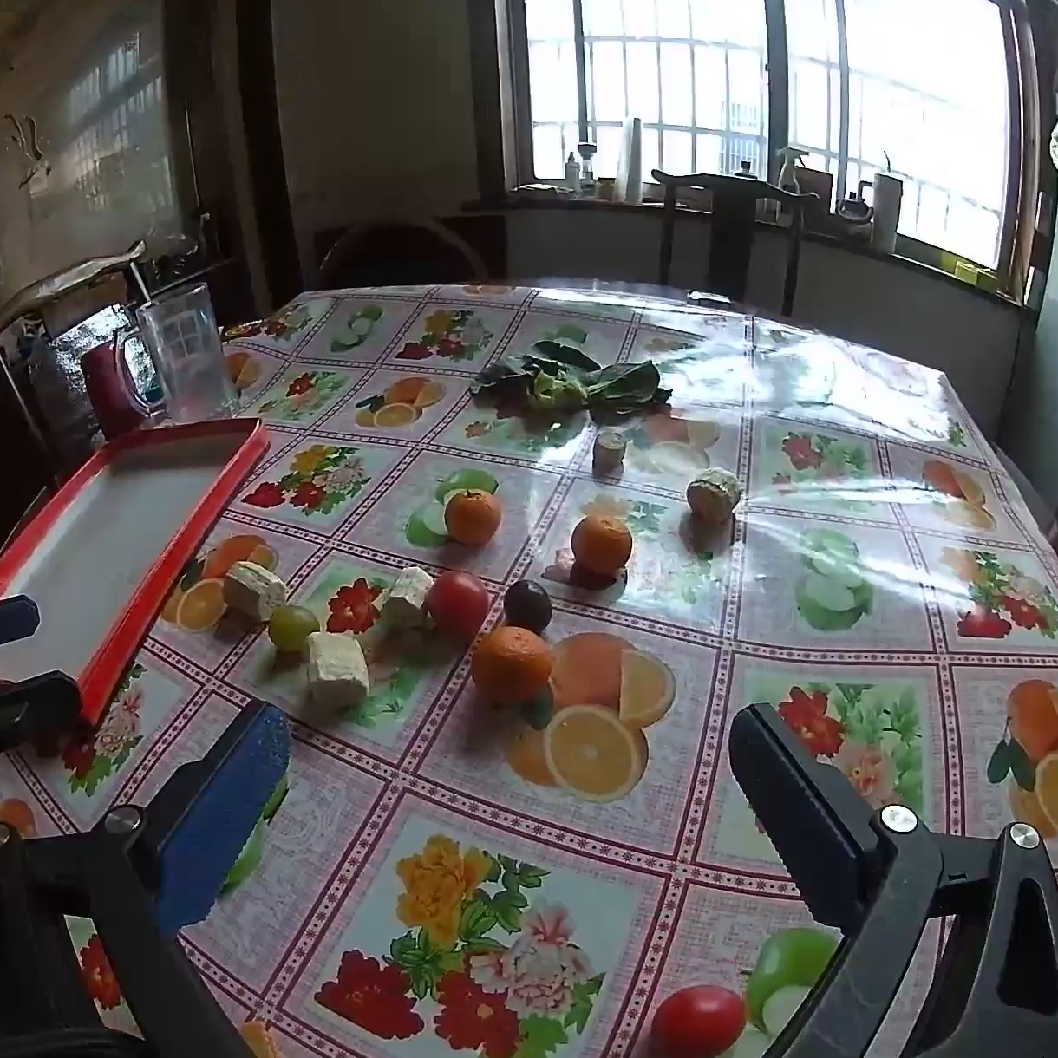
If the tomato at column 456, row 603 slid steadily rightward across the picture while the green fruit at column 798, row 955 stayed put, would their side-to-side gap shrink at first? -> yes
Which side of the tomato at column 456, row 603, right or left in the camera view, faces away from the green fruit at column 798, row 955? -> left
